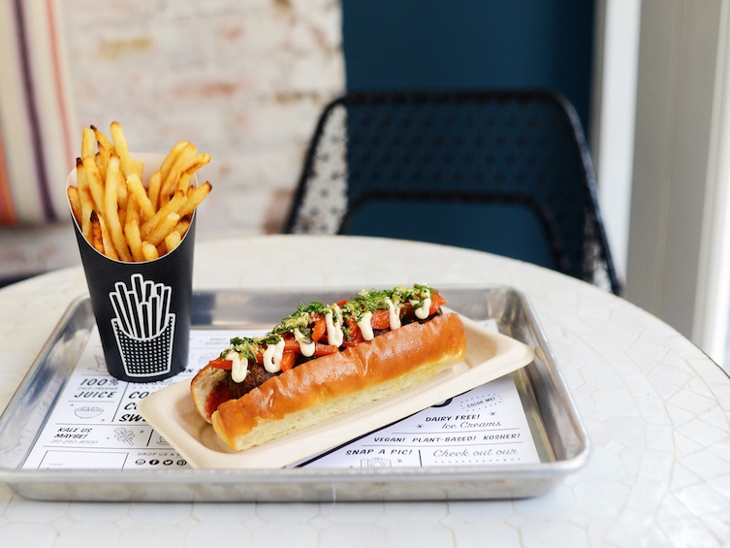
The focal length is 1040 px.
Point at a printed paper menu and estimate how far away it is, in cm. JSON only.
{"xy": [398, 443], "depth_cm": 57.0}
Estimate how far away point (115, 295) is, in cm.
64.2
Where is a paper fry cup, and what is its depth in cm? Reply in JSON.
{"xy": [141, 304], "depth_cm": 64.8}
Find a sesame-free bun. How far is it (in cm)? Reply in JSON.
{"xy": [331, 383], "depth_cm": 58.6}
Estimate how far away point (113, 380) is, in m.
0.659
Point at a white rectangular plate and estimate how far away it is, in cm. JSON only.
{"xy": [335, 429], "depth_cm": 55.4}
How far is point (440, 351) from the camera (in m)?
0.630
